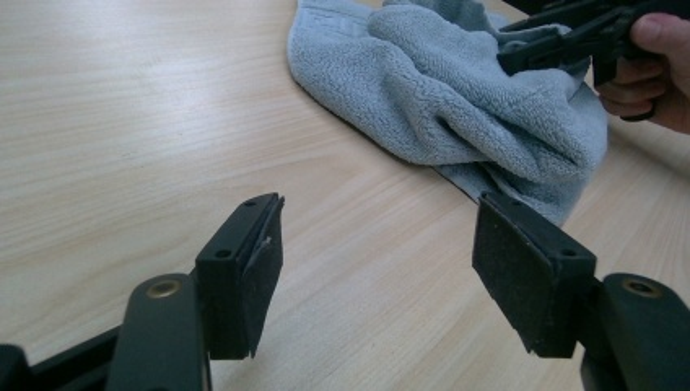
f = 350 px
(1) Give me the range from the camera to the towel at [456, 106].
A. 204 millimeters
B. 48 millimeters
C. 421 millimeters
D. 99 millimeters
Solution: A
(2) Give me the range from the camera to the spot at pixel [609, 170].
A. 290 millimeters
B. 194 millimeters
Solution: A
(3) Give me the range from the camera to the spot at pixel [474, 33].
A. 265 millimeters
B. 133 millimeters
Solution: A
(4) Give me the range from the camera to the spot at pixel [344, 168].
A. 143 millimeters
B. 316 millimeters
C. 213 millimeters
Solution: C
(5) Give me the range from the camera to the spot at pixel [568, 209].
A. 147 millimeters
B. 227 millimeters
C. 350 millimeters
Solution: B
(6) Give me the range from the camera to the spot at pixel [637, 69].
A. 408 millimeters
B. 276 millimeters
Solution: B
